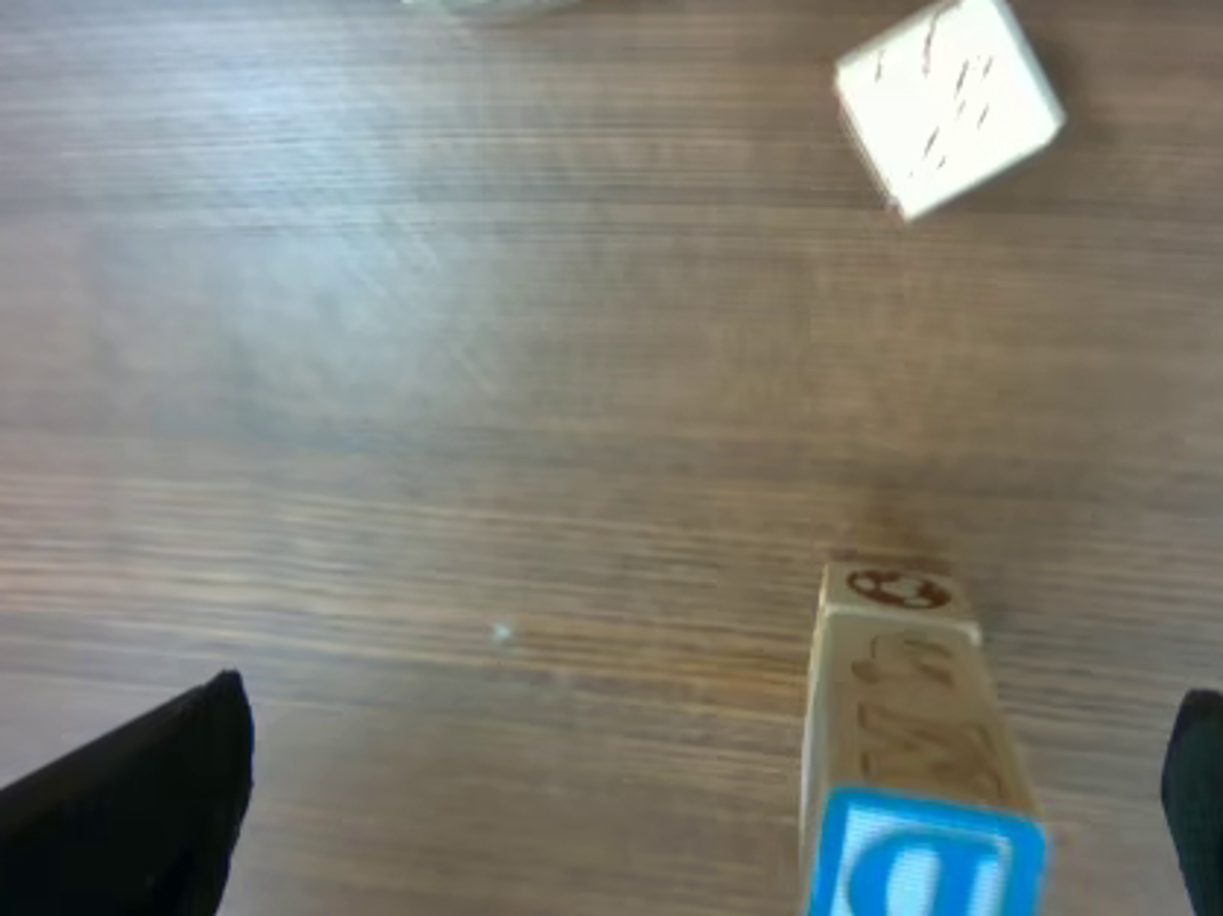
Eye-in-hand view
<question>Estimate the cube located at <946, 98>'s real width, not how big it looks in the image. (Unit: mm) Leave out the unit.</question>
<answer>34</answer>
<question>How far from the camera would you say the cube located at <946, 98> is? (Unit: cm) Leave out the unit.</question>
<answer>17.1</answer>
